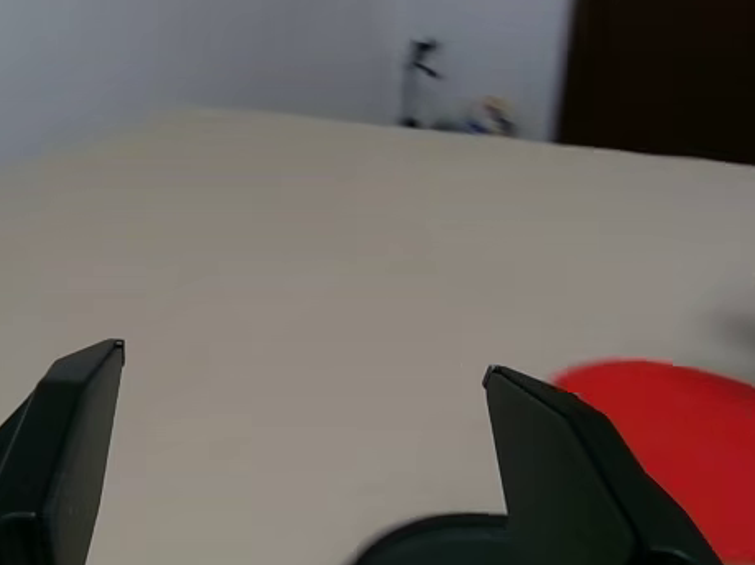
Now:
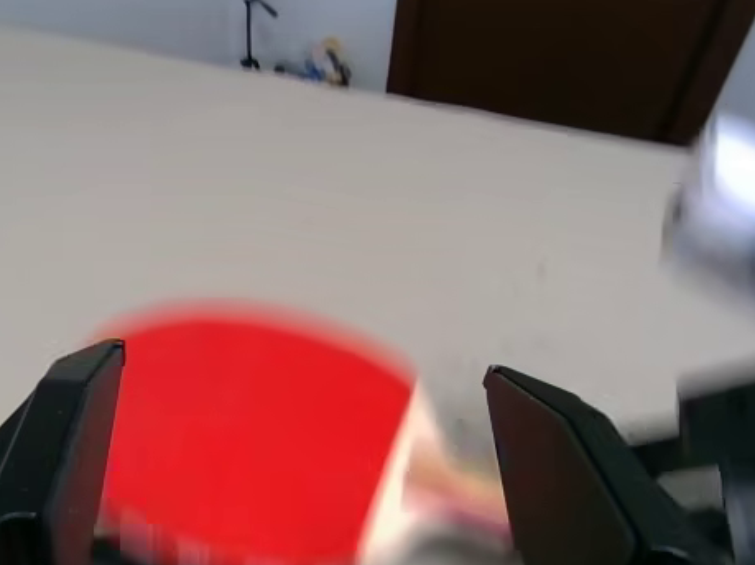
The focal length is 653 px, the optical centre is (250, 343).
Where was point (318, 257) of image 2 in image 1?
[583, 290]
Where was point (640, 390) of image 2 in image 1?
out of view
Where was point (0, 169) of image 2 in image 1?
[266, 227]
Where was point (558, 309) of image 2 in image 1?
out of view
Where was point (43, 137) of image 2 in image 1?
[292, 199]
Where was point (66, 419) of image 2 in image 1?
on the gripper
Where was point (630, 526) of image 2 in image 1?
on the gripper
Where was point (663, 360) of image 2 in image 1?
out of view
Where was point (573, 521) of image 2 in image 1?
on the gripper
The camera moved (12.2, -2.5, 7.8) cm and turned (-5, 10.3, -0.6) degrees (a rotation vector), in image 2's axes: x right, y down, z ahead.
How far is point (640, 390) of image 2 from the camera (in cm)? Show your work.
In image 1: out of view, so can't triangulate
Estimated depth ≈ 37.6 cm
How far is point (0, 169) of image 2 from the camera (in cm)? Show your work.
In image 1: (266, 227)
Lens distortion: small
Without the rotation = (266, 227) rotated by (5, -10.3, 0.6) degrees = (148, 165)
Disparity in x = 148 − 0 = 148 px
Pixels from centre = 148 − 250 = -102 px
Depth = (focal length × move right − pixels from centre × move ahead) / disparity = (653 × 12.2 − (-102) × 7.8) / 148 = (7966.6 − (-795.6)) / 148 = 8762.2 / 148 = 59.2 cm
